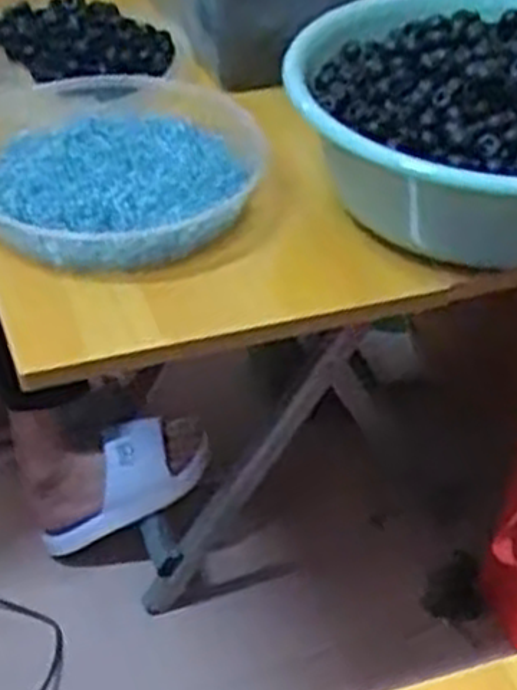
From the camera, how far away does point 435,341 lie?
1116 millimetres

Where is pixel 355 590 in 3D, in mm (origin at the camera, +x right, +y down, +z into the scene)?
(107, 268, 1142)

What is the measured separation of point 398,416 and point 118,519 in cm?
32.2

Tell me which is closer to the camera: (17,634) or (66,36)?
(66,36)

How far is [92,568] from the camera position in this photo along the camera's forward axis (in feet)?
3.72

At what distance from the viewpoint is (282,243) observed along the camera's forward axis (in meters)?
0.81

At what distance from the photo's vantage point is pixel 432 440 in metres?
1.15

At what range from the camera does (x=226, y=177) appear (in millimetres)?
794

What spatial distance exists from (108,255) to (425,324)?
464 mm

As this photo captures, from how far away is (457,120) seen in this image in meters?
0.71

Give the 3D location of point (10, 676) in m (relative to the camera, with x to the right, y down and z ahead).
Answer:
(-0.266, 0.353, 1.094)

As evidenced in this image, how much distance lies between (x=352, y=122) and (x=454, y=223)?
0.10m

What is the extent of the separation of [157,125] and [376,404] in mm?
446

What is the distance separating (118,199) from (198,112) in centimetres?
12.8

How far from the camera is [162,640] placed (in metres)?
1.15

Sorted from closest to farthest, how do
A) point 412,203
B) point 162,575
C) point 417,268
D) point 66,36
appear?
point 412,203, point 417,268, point 66,36, point 162,575

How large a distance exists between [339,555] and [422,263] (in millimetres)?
468

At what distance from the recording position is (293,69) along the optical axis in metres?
0.79

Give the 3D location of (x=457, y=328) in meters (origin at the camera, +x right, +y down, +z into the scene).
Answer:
(0.202, -0.015, 1.100)

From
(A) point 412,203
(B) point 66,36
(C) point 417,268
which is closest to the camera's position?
(A) point 412,203

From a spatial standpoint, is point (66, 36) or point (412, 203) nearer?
point (412, 203)

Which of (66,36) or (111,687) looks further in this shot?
(111,687)

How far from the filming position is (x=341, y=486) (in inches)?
46.39
